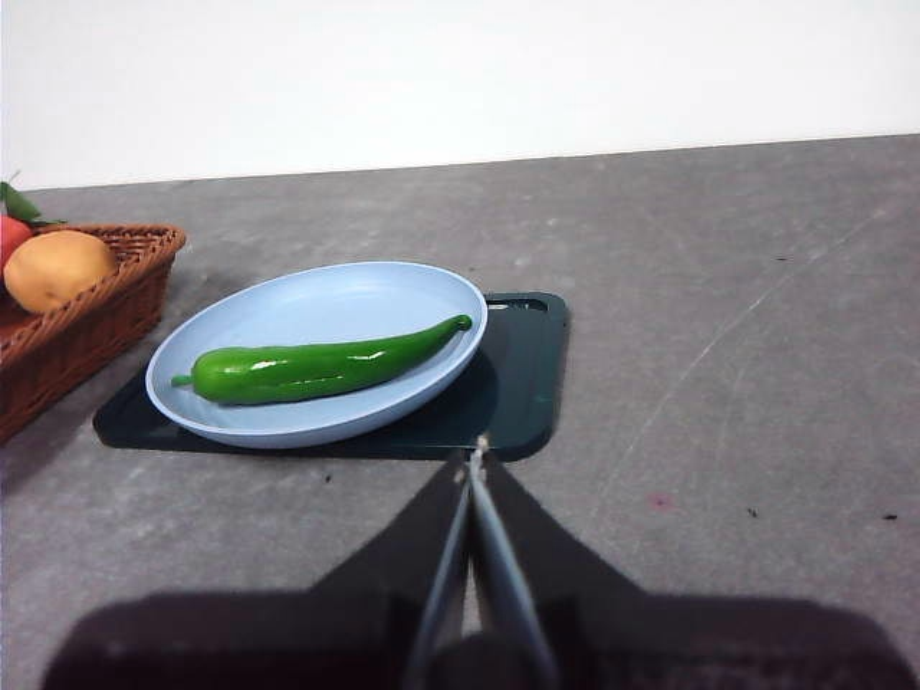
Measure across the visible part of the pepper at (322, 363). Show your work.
Physical span ≈ 2.8 cm
Edge pixels: (320, 344), (327, 394)
Span in the image = √((327 − 320)² + (394 − 344)²) = 50 px
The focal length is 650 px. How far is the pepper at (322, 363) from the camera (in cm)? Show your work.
Distance = focal length × physical span ÷ span in the image = 650 × 2.8 ÷ 50 = 36.4 cm
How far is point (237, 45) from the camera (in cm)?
73.9
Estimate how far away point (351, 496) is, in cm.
31.1
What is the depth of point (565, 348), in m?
0.398
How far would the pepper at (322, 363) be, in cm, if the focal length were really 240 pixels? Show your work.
Distance = focal length × physical span ÷ span in the image = 240 × 2.8 ÷ 50 = 13.4 cm
